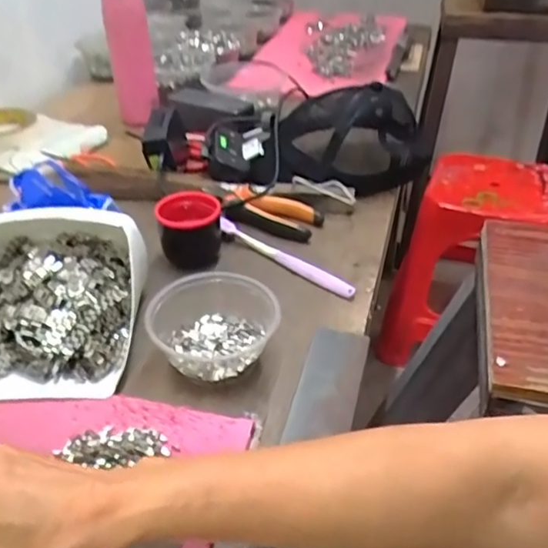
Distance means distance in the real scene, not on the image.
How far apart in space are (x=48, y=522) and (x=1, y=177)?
577mm

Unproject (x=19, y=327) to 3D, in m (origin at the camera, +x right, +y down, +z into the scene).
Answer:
(-0.211, 0.045, 0.478)

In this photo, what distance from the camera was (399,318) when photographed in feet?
4.553

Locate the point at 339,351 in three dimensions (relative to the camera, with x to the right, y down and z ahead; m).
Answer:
(0.056, 0.066, 0.490)

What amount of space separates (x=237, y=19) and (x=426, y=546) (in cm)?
123.7

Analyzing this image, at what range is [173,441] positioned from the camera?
1.358 ft

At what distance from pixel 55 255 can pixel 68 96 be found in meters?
0.653

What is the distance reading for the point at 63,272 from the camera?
0.490 m

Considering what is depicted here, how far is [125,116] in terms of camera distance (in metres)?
0.911

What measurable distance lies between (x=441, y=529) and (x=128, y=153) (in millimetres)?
690

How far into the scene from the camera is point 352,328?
0.522 meters

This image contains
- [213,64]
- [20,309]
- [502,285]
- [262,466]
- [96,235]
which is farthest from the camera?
[213,64]

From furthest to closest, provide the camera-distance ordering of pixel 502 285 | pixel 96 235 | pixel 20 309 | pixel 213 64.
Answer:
pixel 213 64 → pixel 502 285 → pixel 96 235 → pixel 20 309

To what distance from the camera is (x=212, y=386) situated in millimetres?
465

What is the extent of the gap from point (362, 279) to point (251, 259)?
0.121 meters

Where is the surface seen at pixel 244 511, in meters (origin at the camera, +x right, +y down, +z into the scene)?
(-0.016, 0.125, 0.299)

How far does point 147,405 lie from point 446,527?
234 millimetres

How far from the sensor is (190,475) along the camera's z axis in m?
0.306

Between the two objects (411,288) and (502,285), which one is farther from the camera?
(411,288)

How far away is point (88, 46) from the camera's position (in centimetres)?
104.3

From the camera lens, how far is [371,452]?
315 millimetres

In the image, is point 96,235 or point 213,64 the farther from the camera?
point 213,64

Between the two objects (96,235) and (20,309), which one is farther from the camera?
(96,235)
